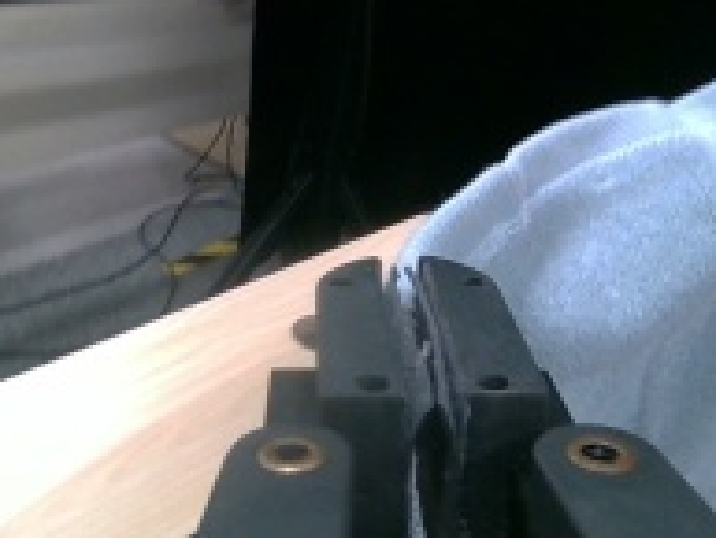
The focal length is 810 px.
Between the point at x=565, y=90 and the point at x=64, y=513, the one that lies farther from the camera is the point at x=565, y=90.
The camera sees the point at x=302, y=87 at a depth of 1.57 metres.
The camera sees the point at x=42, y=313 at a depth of 1.63 metres.
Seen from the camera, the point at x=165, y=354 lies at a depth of 0.56 metres.
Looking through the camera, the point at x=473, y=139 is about 1.51 metres away.
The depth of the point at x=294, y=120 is 1.60 metres.
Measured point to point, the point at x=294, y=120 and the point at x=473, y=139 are 0.35 metres apart.
